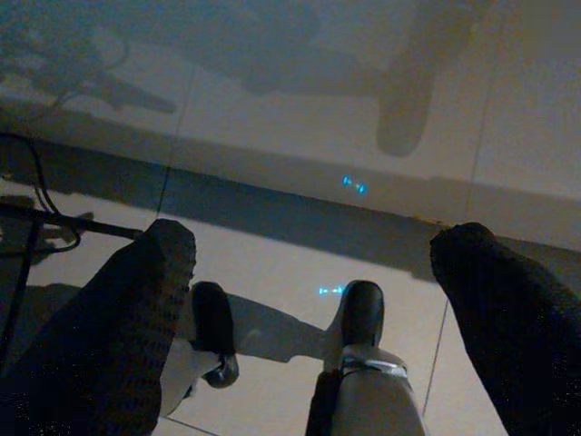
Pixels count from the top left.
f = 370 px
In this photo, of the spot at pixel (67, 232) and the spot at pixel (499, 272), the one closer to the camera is the spot at pixel (499, 272).
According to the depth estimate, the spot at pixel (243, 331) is 659 millimeters from the camera.
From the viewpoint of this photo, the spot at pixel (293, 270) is 651 millimeters away.
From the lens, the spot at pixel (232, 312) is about 666 millimeters away.
